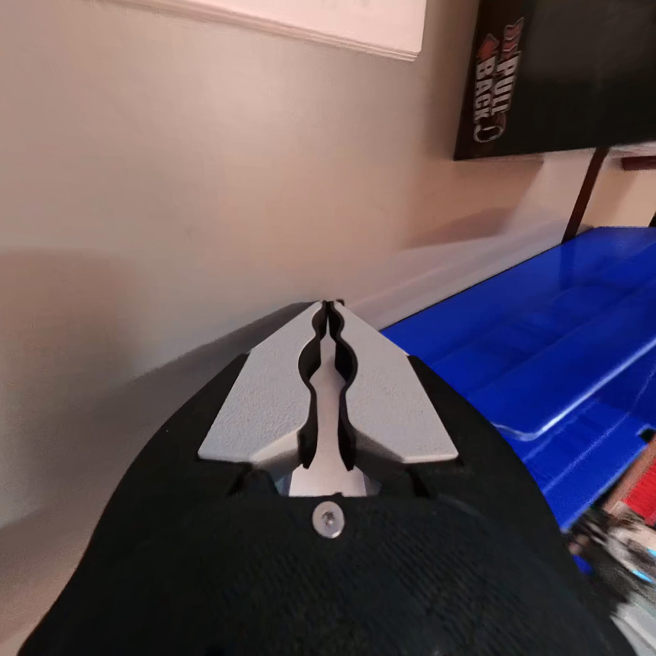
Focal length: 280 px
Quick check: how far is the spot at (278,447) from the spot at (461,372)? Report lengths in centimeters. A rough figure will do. Close to 10 centimeters.
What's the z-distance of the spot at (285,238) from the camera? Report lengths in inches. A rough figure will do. Roughly 5 inches from the viewpoint.
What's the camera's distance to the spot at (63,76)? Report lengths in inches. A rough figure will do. 3 inches, roughly.
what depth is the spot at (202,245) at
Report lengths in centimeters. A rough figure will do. I'd estimate 12 centimeters.
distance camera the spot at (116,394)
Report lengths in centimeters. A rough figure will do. Roughly 12 centimeters from the viewpoint.
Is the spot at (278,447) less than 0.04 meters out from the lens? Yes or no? no
